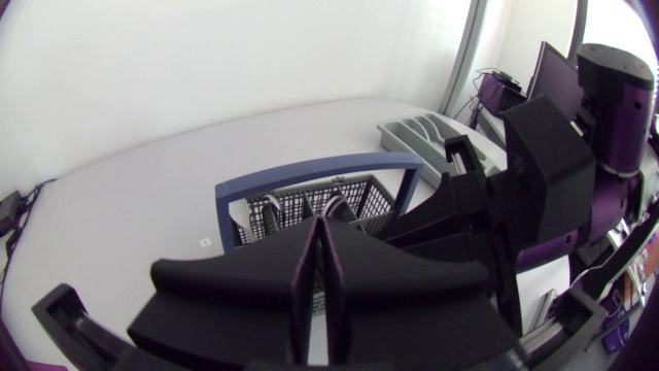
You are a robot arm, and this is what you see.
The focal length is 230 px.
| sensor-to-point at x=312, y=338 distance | 25.5 centimeters |
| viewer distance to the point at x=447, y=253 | 9.9 centimeters |
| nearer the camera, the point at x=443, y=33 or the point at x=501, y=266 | The point at x=501, y=266 |
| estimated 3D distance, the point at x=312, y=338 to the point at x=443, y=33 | 131.0 centimeters |
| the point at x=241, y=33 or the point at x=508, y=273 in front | The point at x=508, y=273 |
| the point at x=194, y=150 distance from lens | 52.5 centimeters |
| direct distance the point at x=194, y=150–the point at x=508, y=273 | 61.2 centimeters |
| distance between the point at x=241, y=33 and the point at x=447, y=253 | 64.1 centimeters |
